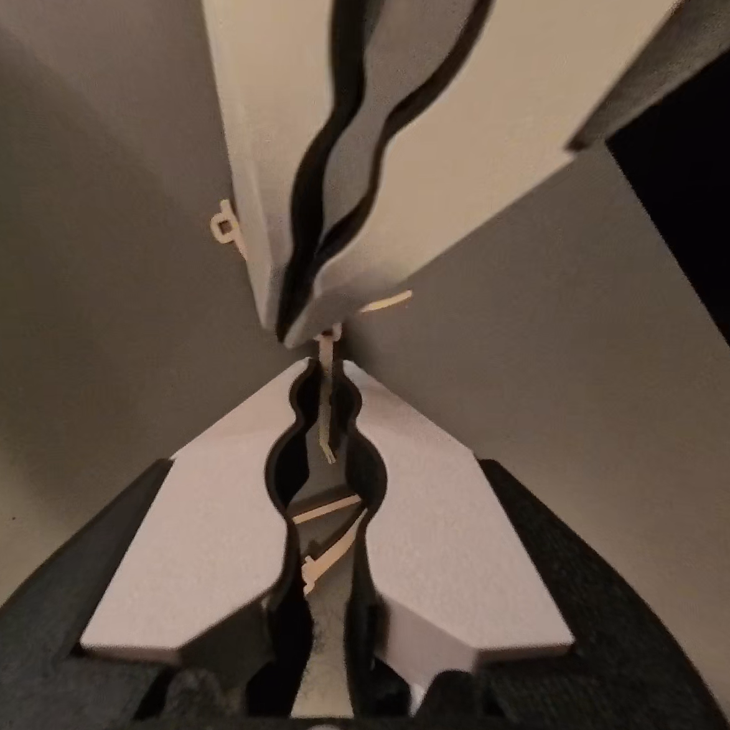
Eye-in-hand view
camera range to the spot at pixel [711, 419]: 16.3cm
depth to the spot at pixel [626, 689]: 5.8cm
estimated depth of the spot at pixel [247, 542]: 7.5cm
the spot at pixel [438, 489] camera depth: 8.9cm
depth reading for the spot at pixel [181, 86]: 14.9cm
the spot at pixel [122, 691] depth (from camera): 5.3cm
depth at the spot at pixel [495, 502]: 8.6cm
